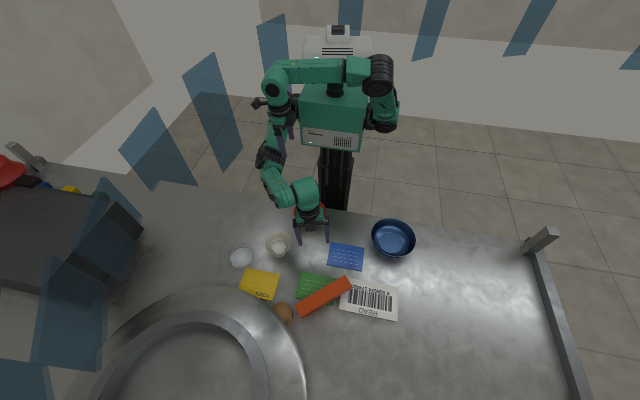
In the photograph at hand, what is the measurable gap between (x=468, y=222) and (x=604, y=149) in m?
1.982

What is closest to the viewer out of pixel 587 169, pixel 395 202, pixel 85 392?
pixel 85 392

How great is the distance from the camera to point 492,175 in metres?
2.593

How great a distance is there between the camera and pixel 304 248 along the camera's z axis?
46.14 inches

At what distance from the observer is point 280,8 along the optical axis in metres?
4.753

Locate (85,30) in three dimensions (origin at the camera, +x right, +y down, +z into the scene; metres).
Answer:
(-2.412, -1.743, 2.730)

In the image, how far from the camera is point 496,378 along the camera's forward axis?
2.884 ft

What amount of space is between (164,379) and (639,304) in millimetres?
2900

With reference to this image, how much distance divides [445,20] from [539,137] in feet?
8.957

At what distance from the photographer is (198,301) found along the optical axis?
1.006m

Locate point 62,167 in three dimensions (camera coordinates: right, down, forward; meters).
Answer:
(-1.437, -0.181, 1.481)

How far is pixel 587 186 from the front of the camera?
2.504m

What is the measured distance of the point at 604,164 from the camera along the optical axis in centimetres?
268.2

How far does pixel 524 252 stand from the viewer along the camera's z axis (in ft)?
3.716

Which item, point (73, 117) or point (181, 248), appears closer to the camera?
point (181, 248)

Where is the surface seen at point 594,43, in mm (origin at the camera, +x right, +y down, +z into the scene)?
(4381, -2498, 4236)

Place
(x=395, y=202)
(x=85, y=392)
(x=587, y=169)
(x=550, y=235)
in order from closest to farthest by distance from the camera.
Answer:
(x=85, y=392) → (x=550, y=235) → (x=395, y=202) → (x=587, y=169)

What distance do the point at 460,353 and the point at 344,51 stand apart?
1.076 metres

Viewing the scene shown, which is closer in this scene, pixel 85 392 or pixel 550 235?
pixel 85 392

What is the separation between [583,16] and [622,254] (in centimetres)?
407.5

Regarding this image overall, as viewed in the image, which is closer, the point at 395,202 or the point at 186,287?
the point at 186,287

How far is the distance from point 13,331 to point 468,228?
2.687 metres

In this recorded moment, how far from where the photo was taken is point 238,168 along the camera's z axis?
265.8 cm
